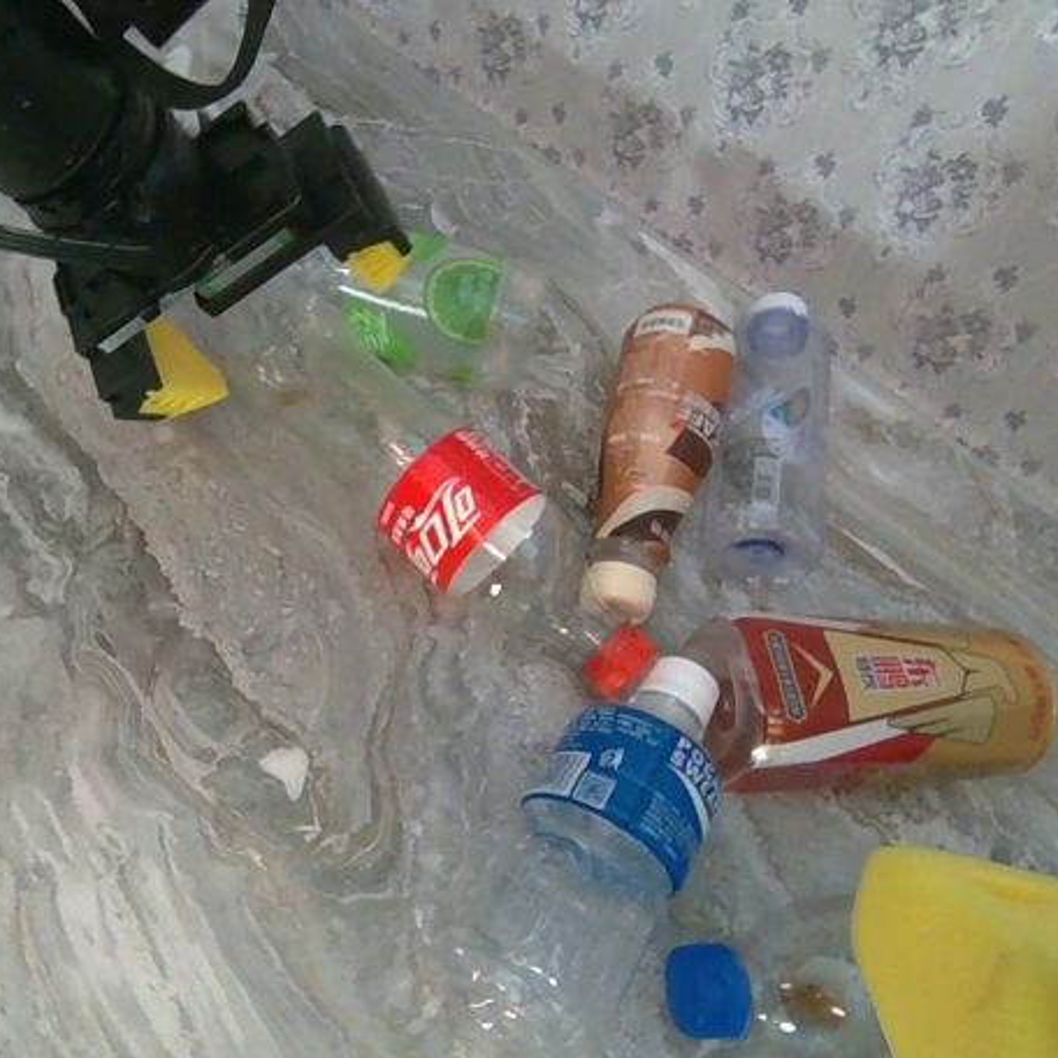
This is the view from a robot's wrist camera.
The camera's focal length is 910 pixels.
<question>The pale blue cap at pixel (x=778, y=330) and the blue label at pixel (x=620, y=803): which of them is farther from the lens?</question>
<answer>The pale blue cap.</answer>
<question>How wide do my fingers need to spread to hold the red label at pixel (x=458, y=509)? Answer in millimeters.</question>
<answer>57mm.</answer>
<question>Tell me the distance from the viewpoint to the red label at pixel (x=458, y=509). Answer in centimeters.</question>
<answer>37.6cm.</answer>
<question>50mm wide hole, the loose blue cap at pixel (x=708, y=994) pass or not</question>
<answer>Yep.</answer>
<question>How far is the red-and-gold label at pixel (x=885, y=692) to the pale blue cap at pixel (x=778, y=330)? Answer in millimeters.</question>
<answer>222mm.</answer>
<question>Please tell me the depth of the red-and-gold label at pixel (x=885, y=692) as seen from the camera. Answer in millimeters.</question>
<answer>353mm.</answer>
